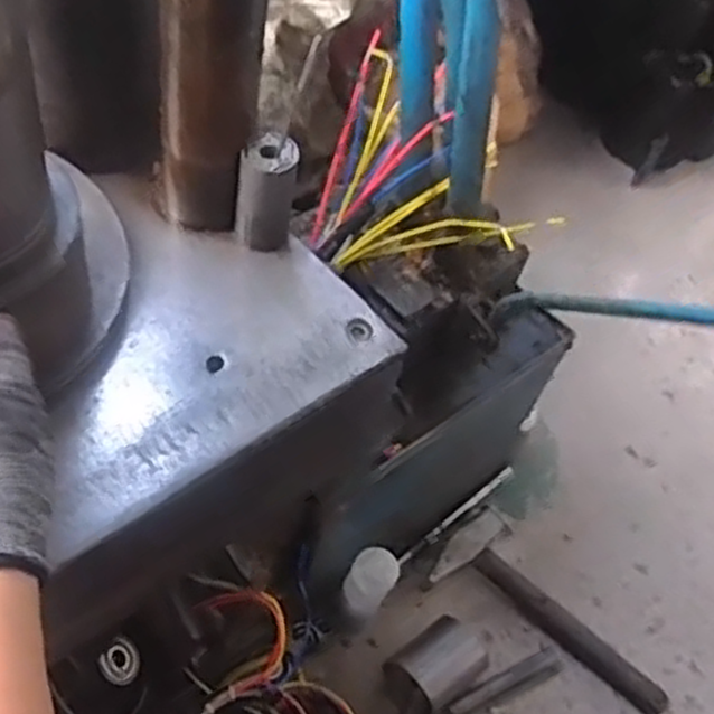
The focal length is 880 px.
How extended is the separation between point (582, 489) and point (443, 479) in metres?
0.23

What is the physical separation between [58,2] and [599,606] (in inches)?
31.65

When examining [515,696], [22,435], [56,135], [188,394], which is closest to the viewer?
[22,435]

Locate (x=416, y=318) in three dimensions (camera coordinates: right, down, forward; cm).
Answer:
(4.6, -2.7, 74.9)

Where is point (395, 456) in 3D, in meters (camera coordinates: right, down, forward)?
(0.032, 0.091, 0.789)

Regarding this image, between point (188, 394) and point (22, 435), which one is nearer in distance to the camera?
point (22, 435)

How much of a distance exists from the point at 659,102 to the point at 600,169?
131mm

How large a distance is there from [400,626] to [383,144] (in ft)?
1.63

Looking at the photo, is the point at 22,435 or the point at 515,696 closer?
the point at 22,435

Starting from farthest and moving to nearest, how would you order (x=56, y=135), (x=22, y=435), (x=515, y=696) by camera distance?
1. (x=515, y=696)
2. (x=56, y=135)
3. (x=22, y=435)

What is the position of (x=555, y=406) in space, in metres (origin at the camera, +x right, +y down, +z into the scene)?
(0.244, 0.070, 1.156)

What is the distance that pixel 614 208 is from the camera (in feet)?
4.69

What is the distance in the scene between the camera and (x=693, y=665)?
97.4 centimetres

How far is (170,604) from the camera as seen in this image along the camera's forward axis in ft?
2.71

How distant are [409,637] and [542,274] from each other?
0.61 m

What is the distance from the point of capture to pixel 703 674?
3.179 ft

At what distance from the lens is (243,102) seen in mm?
588

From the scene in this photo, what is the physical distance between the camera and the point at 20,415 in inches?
15.20

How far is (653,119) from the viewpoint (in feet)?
5.00

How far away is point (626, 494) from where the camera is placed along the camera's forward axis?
1112mm

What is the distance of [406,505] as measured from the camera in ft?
2.93

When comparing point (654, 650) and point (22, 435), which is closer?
point (22, 435)

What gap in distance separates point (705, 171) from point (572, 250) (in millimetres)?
335
